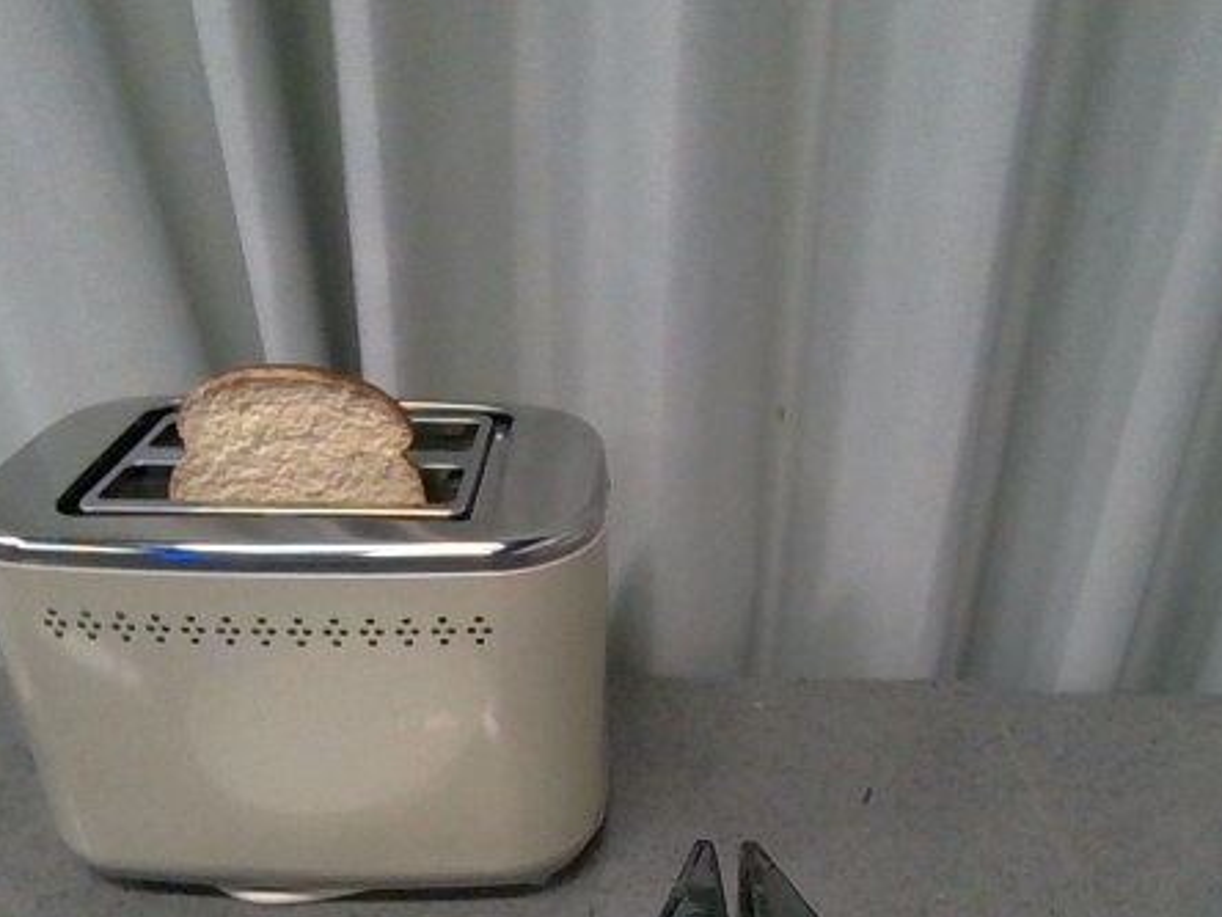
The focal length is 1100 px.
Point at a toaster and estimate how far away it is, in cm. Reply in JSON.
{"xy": [284, 706], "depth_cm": 42.6}
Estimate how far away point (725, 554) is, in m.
0.652
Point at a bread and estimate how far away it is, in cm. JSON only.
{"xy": [279, 433], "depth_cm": 43.3}
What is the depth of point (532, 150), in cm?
55.7
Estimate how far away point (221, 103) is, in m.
0.507
